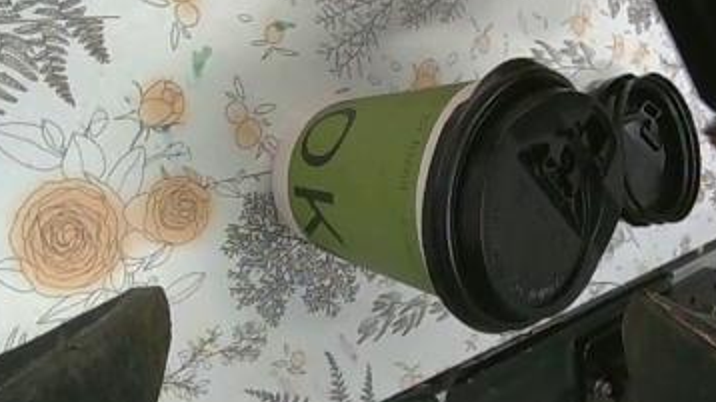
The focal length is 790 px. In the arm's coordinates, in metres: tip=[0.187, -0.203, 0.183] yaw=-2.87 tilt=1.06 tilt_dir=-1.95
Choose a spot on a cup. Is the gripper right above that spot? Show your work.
Cup: at (475, 193)
Spot straight below the gripper: (40, 233)
Error right in the picture ≈ 0.082 m
Error up in the picture ≈ 0.016 m
Picture right, in the arm's axes = (cos(yaw), sin(yaw)) = (cos(-2.87), sin(-2.87)) = (-0.963, -0.268)
Picture up, in the arm's axes = (-sin(yaw), cos(yaw)) = (0.268, -0.963)
Move = error right · picture right + error up · picture up = 0.082 · (-0.963, -0.268) + 0.016 · (0.268, -0.963) = (-0.075, -0.037) m
Goal = tip + move = (0.187, -0.203) + (-0.075, -0.037) = (0.112, -0.240) m
Distance to move = √((-0.075)² + (-0.037)²) = 0.084 m
Lined up (within 0.02 m)? 0.084 ≥ 0.02, so no
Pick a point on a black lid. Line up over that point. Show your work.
Black lid: at (525, 177)
Spot straight below the gripper: (40, 233)
Error right in the picture ≈ 0.104 m
Error up in the picture ≈ 0.020 m
Picture right, in the arm's axes = (cos(yaw), sin(yaw)) = (cos(-2.87), sin(-2.87)) = (-0.963, -0.268)
Picture up, in the arm's axes = (-sin(yaw), cos(yaw)) = (0.268, -0.963)
Move = error right · picture right + error up · picture up = 0.104 · (-0.963, -0.268) + 0.020 · (0.268, -0.963) = (-0.095, -0.047) m
Goal = tip + move = (0.187, -0.203) + (-0.095, -0.047) = (0.092, -0.250) m
Distance to move = √((-0.095)² + (-0.047)²) = 0.106 m
Lined up before the move (within 0.02 m)? 0.106 ≥ 0.02, so no
